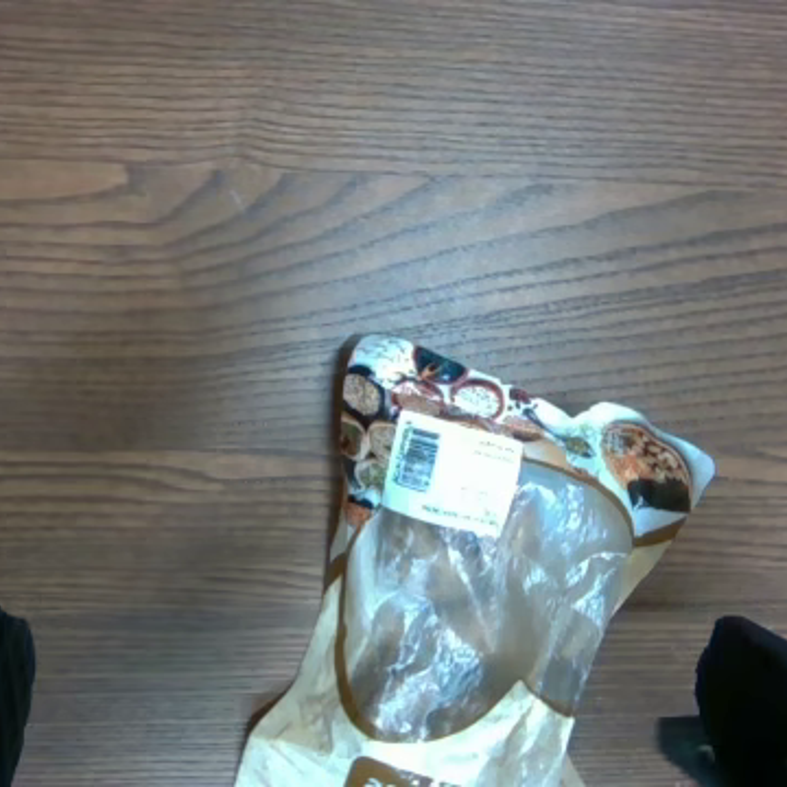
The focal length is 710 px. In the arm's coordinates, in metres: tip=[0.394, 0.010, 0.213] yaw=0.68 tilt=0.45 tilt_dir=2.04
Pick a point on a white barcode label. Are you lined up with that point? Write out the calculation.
White barcode label: at (455, 462)
Going straight down, the gripper lands at: (307, 465)
Offset right in the image ~ 0.055 m
Offset up in the image ~ 0.006 m
Image right, in the arm's axes = (cos(yaw), sin(yaw)) = (cos(0.68), sin(0.68)) = (0.778, 0.629)
Image up, in the arm's axes = (-sin(yaw), cos(yaw)) = (-0.629, 0.778)
Move = offset right * image right + offset up * image up = 0.055 * (0.778, 0.629) + 0.006 * (-0.629, 0.778) = (0.039, 0.039) m
Target = tip + move = (0.394, 0.010) + (0.039, 0.039) = (0.433, 0.049) m
Length of the move = sqrt(0.039**2 + 0.039**2) = 0.055 m
Lined up (within 0.02 m)? 0.055 >= 0.02, so no
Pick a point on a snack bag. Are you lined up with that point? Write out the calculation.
Snack bag: at (519, 503)
Going straight down, the gripper lands at: (307, 465)
Offset right in the image ~ 0.079 m
Offset up in the image ~ -0.010 m
Image right, in the arm's axes = (cos(yaw), sin(yaw)) = (cos(0.68), sin(0.68)) = (0.778, 0.629)
Image up, in the arm's axes = (-sin(yaw), cos(yaw)) = (-0.629, 0.778)
Move = offset right * image right + offset up * image up = 0.079 * (0.778, 0.629) + (-0.010) * (-0.629, 0.778) = (0.068, 0.042) m
Target = tip + move = (0.394, 0.010) + (0.068, 0.042) = (0.462, 0.052) m
Length of the move = sqrt(0.068**2 + 0.042**2) = 0.080 m
Lined up (within 0.02 m)? 0.080 >= 0.02, so no
